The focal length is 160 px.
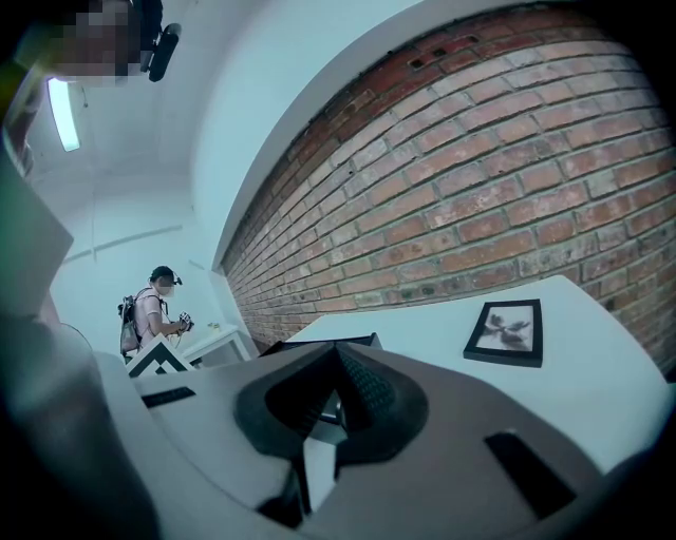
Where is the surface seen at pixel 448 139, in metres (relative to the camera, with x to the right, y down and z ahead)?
(0.248, -0.293, 0.264)

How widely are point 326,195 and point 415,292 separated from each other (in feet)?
1.370

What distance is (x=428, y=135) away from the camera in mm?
286

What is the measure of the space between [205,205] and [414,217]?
65.26 inches

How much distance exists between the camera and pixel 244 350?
3.556ft

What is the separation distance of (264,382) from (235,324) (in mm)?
2134

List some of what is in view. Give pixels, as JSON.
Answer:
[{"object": "person", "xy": [156, 305]}]

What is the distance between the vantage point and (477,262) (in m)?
0.302

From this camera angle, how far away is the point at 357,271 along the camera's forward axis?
0.521m

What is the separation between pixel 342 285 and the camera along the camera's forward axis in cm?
57.7

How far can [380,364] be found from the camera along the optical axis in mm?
77

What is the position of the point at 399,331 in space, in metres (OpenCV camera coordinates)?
(0.139, 0.149, 0.341)

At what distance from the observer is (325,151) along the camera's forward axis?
18.28 inches

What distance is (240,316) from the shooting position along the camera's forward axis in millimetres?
1727

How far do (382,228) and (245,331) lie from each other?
2024 millimetres

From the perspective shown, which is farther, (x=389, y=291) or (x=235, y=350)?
(x=235, y=350)

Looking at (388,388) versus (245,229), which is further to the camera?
(245,229)

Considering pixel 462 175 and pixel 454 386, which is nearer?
pixel 454 386
